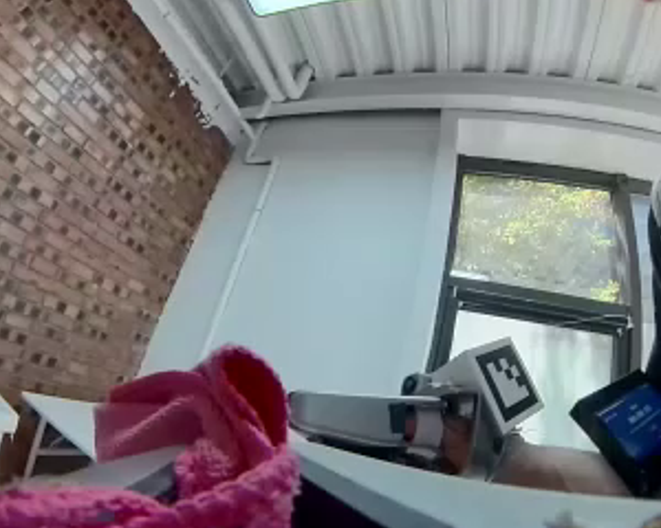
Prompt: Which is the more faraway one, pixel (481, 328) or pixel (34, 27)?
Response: pixel (481, 328)

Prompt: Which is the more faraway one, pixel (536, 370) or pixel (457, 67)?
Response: pixel (457, 67)

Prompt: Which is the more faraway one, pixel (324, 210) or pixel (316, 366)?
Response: pixel (324, 210)

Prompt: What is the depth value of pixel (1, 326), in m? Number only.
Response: 0.89

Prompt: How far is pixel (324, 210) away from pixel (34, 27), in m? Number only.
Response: 1.57

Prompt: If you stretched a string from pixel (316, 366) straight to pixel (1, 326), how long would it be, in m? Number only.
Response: 1.30

